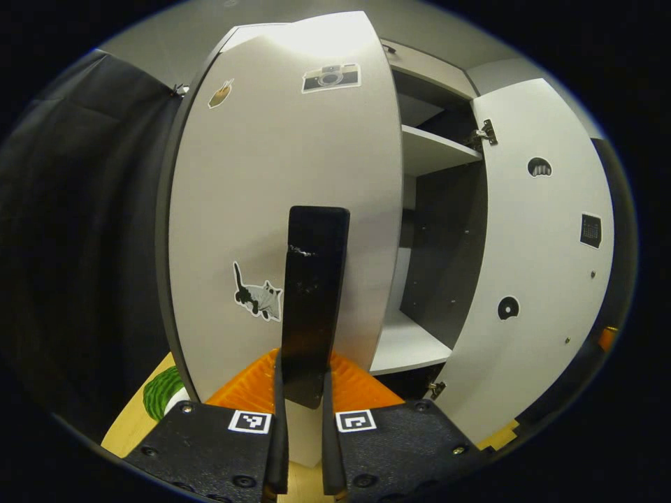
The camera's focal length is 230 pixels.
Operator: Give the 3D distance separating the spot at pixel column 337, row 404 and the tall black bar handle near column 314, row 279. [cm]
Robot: 6.9 cm
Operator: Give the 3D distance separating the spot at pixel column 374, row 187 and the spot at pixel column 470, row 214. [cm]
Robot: 34.4 cm
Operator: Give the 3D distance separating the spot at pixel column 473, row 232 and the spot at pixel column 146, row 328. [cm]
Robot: 114.1 cm
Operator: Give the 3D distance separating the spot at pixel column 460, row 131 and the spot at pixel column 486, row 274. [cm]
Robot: 33.4 cm
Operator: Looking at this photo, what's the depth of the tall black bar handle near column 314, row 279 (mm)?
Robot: 104 mm
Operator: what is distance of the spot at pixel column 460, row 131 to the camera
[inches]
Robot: 14.2 in
